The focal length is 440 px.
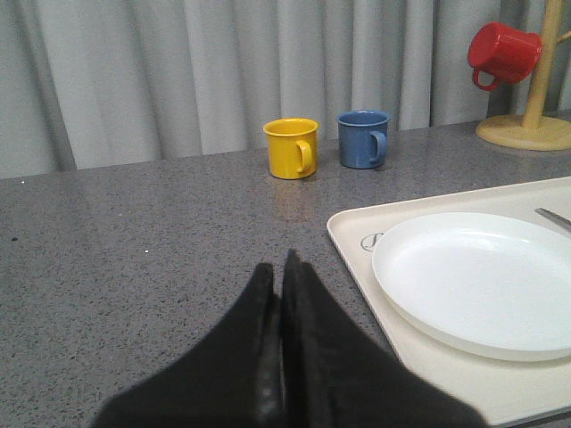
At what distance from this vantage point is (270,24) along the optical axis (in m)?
0.686

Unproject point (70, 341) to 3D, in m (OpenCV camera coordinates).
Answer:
(-0.171, 0.117, 0.350)

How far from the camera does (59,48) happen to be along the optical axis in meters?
0.631

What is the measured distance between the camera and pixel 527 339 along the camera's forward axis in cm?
31.6

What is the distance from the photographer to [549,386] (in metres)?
0.281

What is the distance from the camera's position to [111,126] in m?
0.689

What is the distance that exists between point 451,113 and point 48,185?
0.678m

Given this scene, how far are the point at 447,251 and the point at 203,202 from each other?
301mm

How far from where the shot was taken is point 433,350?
31.5 cm

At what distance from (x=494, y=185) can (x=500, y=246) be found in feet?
0.528

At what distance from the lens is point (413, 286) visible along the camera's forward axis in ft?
1.239

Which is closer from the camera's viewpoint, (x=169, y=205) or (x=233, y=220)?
(x=233, y=220)

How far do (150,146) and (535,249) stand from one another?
560 millimetres

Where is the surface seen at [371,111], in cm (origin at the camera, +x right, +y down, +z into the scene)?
(12.9, -12.4, 66.0)

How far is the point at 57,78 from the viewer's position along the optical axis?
64.8 centimetres

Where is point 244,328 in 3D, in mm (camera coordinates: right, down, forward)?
(-8, 26, 83)

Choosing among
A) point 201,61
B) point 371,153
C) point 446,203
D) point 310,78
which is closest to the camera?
point 446,203

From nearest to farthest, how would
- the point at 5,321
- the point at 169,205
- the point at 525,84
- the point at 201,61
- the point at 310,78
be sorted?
the point at 5,321 → the point at 169,205 → the point at 201,61 → the point at 310,78 → the point at 525,84

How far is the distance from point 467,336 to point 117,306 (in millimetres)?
288

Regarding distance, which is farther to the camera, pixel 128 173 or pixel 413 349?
pixel 128 173

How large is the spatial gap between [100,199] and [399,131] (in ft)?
1.651

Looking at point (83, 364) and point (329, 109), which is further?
point (329, 109)

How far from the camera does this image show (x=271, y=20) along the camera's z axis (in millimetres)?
683
